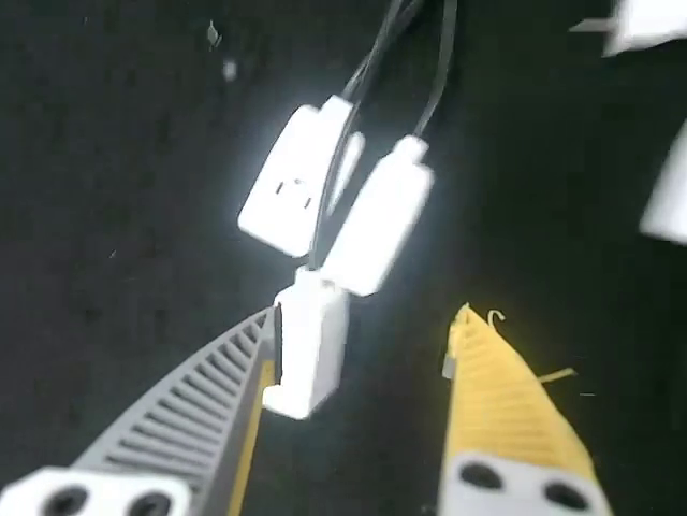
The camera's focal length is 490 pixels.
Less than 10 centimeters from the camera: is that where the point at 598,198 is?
No
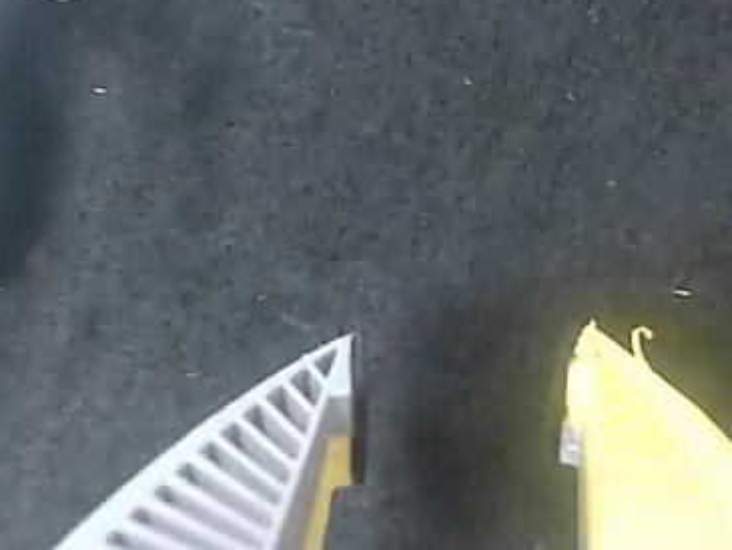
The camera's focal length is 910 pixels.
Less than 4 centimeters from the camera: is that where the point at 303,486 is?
No
